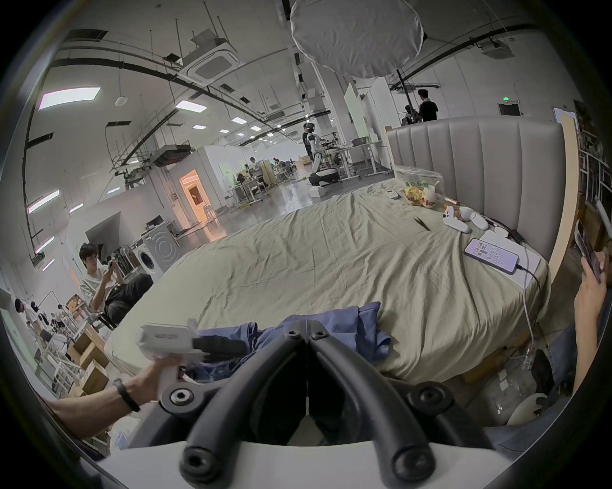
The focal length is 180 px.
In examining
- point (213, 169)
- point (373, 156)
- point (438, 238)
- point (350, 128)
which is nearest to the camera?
point (438, 238)

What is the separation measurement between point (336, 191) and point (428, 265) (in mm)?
3141

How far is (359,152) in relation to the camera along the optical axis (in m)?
5.05

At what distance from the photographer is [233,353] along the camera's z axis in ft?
1.02

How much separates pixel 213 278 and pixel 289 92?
811.9cm

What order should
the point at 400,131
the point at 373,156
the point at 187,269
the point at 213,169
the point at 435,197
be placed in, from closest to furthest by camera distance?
the point at 435,197 → the point at 400,131 → the point at 187,269 → the point at 373,156 → the point at 213,169

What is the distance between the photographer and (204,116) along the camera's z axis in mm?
5419

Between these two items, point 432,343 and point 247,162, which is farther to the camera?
point 247,162

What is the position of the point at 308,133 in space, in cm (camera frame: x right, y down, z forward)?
(5.7, -261.5, 376.0)

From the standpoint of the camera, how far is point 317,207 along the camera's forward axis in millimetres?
1162

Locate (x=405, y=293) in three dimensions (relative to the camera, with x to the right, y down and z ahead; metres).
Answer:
(0.228, 0.111, 0.365)

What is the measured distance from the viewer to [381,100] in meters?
2.24

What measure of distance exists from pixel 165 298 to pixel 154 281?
8.289 ft

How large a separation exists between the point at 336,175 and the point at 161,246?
3863 millimetres

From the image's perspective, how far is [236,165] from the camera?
6805mm

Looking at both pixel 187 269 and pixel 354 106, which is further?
pixel 354 106

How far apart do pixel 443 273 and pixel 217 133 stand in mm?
8501

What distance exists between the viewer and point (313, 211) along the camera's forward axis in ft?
3.62

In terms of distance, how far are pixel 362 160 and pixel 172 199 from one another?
7.58 meters

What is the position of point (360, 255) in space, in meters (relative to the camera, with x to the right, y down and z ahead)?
(0.170, 0.033, 0.555)

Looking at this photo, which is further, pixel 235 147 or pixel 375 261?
pixel 235 147

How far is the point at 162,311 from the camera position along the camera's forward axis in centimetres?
65.5

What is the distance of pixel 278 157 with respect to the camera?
21.664ft
